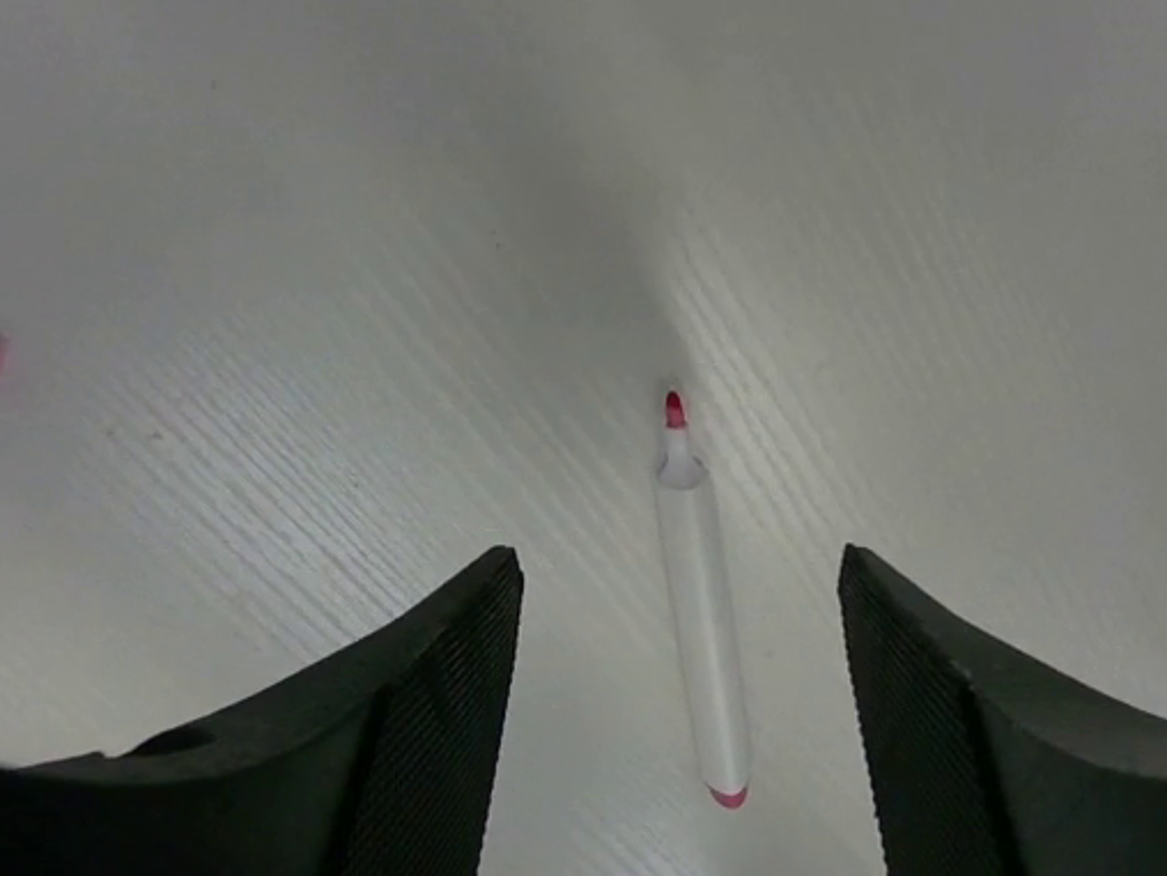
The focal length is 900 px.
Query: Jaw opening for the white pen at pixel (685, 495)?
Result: I'd put it at 1.5 cm.
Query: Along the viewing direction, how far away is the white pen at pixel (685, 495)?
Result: About 21.5 cm from the camera.
